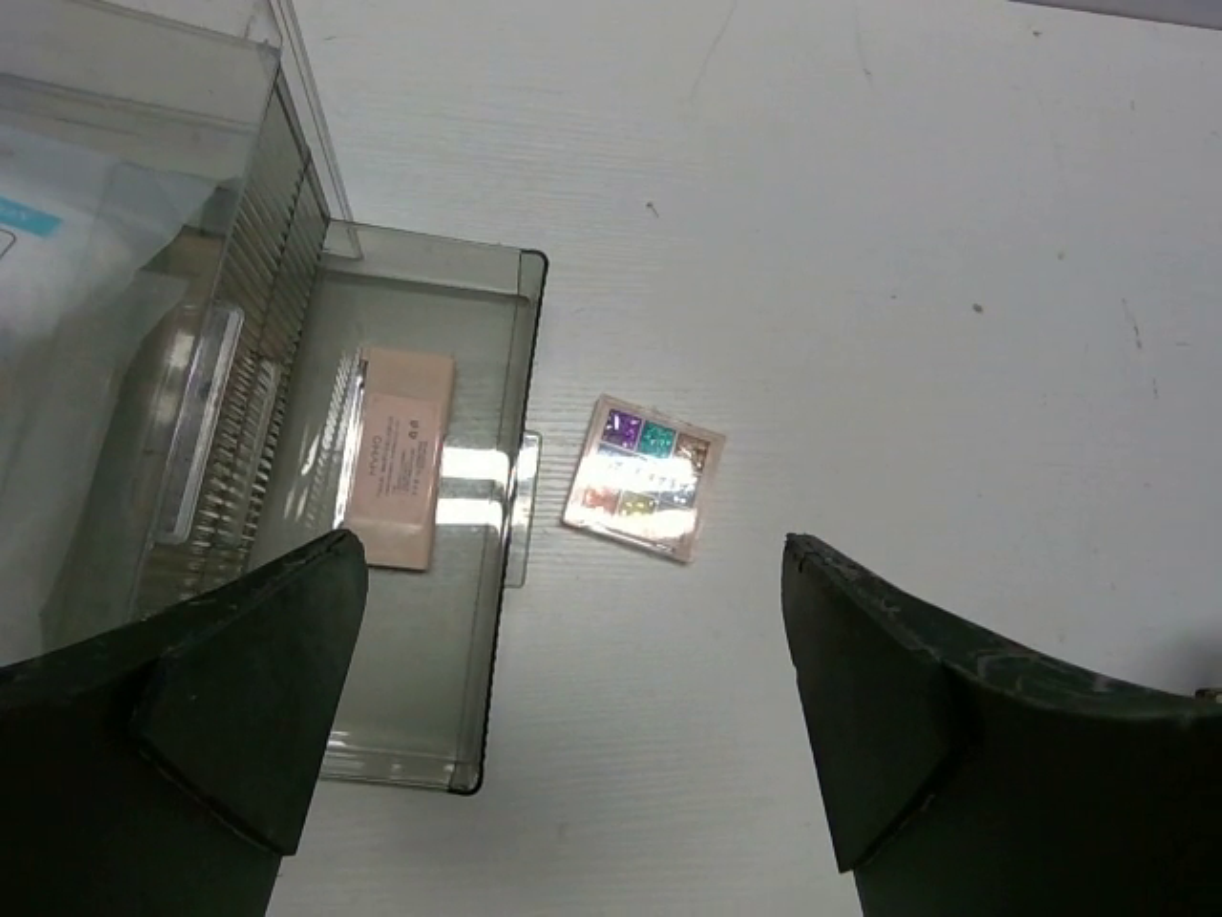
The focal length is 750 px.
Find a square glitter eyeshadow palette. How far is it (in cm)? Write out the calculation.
Location: (642, 482)
Opposite edges: (626, 541), (663, 416)
Apparent size = √((663 − 626)² + (541 − 416)²) = 130 px
True size ≈ 6.9 cm
Depth = focal length × true size ÷ apparent size = 750 × 6.9 ÷ 130 = 39.8 cm
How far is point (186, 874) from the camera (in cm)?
8.7
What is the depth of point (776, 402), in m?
0.41
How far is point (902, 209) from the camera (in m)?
0.45
